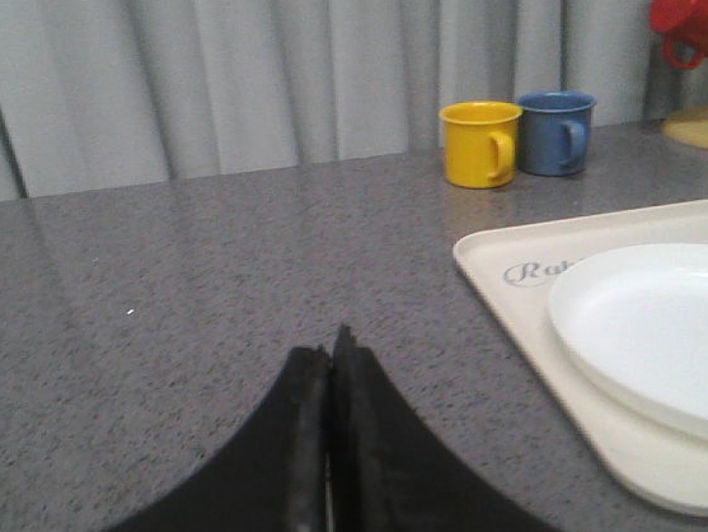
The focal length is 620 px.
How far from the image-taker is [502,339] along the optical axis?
383mm

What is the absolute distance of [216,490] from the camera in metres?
0.070

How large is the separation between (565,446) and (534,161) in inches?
14.75

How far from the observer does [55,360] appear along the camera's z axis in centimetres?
39.6

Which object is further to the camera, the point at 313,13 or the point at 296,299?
the point at 313,13

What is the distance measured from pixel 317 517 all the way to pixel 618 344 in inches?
13.22

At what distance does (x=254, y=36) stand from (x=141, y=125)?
152 millimetres

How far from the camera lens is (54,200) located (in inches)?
26.06

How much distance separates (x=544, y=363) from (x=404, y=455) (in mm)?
294

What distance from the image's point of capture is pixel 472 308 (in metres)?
0.415

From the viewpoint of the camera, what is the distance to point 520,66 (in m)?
0.709

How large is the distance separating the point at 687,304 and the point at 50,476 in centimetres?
37.3

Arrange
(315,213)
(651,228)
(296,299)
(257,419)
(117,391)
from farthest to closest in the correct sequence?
(315,213) > (651,228) > (296,299) > (117,391) > (257,419)

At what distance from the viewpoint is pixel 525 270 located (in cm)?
45.2

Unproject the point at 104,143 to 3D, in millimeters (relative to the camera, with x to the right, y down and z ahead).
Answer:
(-265, -131, 655)

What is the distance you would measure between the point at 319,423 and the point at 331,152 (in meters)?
0.646

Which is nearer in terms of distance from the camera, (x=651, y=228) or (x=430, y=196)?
(x=651, y=228)

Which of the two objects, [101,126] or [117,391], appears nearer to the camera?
[117,391]

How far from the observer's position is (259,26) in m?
0.631

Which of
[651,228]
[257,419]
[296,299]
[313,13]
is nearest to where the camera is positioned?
[257,419]

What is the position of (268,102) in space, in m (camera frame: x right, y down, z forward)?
(-0.092, -0.177, 0.669)

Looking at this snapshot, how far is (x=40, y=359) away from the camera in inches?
15.69

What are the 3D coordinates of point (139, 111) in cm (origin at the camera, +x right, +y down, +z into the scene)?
(-22.6, -16.2, 64.7)
